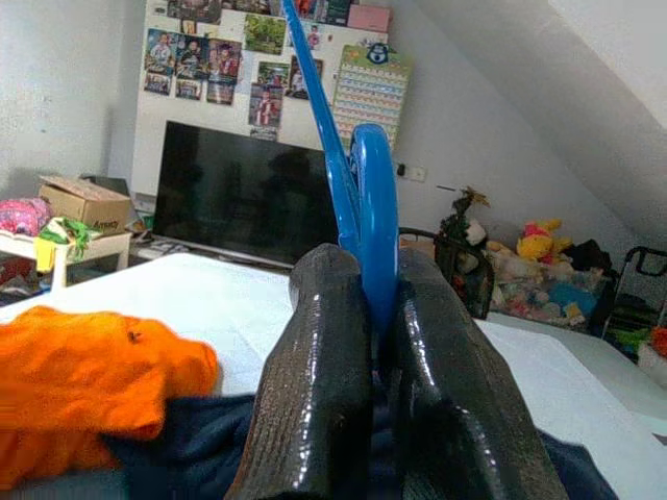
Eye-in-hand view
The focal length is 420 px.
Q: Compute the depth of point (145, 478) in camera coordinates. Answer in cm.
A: 23.5 cm
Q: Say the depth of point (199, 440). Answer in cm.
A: 25.6 cm
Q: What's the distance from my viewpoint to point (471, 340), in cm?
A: 6.5 cm
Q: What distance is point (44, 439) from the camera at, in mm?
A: 229 mm
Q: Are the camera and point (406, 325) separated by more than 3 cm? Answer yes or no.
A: yes
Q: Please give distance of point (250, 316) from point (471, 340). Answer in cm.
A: 52.4 cm
